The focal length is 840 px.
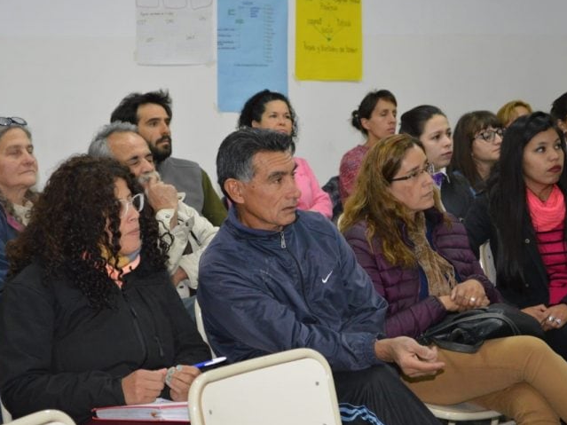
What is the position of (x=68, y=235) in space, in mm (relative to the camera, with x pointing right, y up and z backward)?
(-589, -63, -2300)

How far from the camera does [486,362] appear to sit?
2.76 meters

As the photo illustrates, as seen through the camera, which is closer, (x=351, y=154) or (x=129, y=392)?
(x=129, y=392)

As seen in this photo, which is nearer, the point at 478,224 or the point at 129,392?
the point at 129,392

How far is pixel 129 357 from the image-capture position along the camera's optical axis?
231cm

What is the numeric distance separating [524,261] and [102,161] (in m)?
1.84

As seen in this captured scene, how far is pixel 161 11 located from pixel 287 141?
6.93 feet

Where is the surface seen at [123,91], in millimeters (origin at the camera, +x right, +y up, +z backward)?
(-853, 644, -4492)

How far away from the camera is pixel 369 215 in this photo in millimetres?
3048

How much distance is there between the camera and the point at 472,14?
5.74m

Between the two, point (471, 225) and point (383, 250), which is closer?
point (383, 250)

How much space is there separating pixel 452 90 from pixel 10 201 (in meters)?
3.50

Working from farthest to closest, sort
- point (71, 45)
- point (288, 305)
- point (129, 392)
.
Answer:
point (71, 45) → point (288, 305) → point (129, 392)

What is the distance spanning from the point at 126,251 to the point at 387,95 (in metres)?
2.86

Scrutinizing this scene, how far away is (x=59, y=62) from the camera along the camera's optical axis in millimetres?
4321

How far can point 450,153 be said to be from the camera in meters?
4.45

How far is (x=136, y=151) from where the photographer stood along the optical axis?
11.3 ft

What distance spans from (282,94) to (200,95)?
0.46m

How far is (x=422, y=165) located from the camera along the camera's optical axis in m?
3.14

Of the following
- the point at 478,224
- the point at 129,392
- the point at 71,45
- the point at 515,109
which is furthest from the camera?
the point at 515,109

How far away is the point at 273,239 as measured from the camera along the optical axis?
8.40 ft

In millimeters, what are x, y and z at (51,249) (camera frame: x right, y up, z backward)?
(-629, -101, -2268)

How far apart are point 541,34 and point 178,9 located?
2850mm
